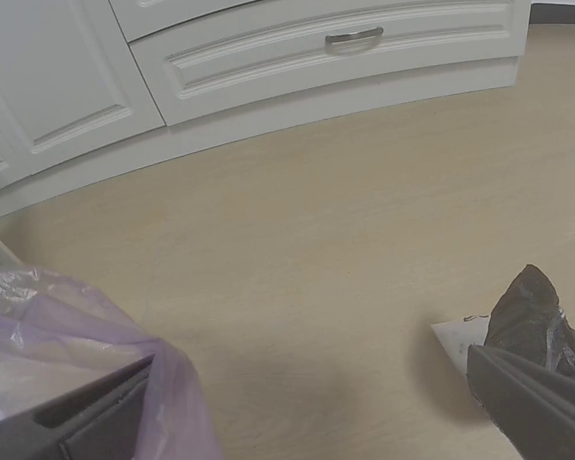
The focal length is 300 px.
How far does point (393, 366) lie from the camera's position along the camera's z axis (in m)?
0.28

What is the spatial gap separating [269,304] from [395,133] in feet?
1.27

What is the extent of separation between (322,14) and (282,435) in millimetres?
595

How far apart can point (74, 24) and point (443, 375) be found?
746 millimetres

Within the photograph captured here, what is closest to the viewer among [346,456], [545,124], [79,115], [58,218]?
[346,456]

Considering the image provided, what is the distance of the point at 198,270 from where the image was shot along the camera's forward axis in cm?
42.8

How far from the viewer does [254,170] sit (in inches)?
21.80

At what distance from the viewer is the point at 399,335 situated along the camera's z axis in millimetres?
298

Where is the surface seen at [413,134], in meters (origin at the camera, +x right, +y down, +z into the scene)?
(0.233, -0.176, 0.513)

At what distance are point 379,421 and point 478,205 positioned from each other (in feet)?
1.01

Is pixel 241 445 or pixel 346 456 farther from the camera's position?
pixel 241 445

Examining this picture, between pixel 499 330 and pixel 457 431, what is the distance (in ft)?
0.47

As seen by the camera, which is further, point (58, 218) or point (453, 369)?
point (58, 218)

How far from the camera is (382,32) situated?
464mm

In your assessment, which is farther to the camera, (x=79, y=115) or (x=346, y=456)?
(x=79, y=115)

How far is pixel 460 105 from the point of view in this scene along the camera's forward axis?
545 mm

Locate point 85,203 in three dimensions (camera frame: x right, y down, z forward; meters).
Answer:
(-0.466, -0.051, 0.634)

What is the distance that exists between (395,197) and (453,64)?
1.186ft

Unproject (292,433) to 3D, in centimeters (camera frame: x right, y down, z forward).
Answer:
(0.1, 19.5, 26.4)

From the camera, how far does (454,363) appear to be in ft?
0.85

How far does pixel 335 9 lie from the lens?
17.14 inches

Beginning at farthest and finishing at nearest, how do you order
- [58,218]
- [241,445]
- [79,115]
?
[58,218], [79,115], [241,445]

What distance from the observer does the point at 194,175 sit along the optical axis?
592 millimetres
